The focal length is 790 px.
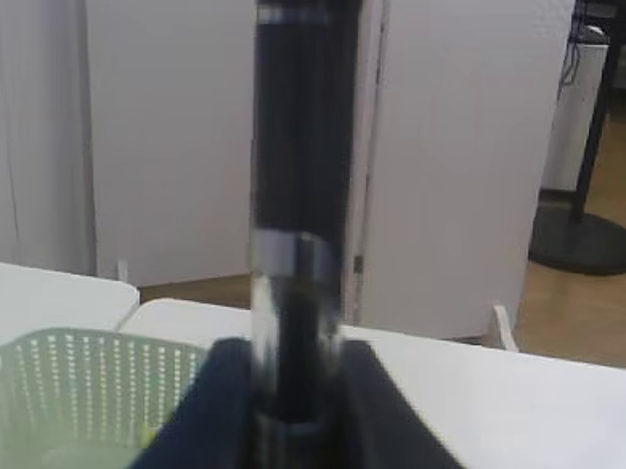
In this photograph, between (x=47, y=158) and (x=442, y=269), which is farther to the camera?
(x=442, y=269)

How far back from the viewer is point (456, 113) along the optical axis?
166.7cm

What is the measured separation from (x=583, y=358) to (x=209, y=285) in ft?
3.112

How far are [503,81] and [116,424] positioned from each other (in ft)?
4.298

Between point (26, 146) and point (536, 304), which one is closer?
point (26, 146)

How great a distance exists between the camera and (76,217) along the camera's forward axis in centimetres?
184.5

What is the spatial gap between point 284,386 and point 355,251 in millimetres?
1653

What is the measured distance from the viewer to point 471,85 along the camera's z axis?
5.414 ft

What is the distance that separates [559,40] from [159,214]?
3.262 ft

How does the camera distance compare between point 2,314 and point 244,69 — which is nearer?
point 2,314

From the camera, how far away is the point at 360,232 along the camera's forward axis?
5.649 ft

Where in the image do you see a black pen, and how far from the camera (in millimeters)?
(300, 153), 84 millimeters

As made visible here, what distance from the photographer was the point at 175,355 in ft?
1.788

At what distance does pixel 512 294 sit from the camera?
194.2 cm

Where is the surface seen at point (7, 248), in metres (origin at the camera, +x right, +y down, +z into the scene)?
(-0.618, 0.028, 1.577)

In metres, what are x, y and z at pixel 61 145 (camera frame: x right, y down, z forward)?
(-0.557, -0.197, 1.719)

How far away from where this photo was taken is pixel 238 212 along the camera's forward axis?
6.550ft

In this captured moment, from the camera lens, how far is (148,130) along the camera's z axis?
1813mm
